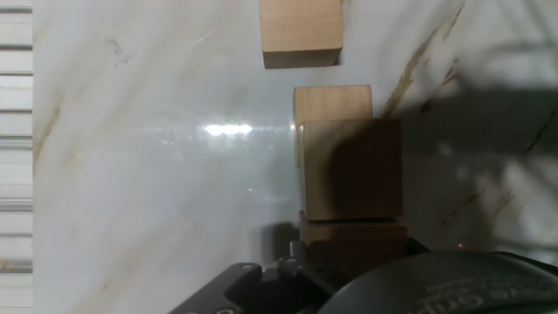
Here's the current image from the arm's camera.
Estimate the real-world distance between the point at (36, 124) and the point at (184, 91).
Approx. 0.110 m.
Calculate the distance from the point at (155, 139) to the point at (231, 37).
Approx. 0.093 m.
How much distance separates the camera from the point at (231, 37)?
Approx. 0.290 m.
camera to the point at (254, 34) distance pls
Approx. 0.290 m.
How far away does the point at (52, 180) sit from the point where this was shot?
Approx. 0.288 m.
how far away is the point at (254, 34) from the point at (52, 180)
Approx. 0.181 m.
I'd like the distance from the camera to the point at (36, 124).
Approx. 0.287 m.
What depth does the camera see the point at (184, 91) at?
Approx. 0.289 m.
